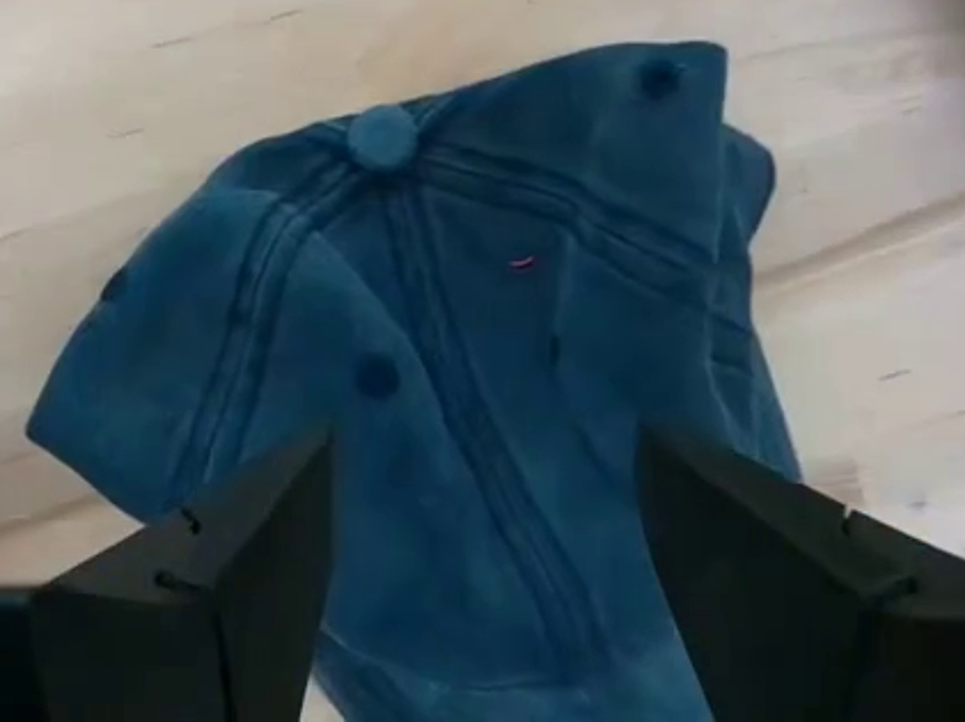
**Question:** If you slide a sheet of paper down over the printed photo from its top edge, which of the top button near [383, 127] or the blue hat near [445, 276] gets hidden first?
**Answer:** the top button

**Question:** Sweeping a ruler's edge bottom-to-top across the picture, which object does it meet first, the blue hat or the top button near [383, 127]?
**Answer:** the blue hat

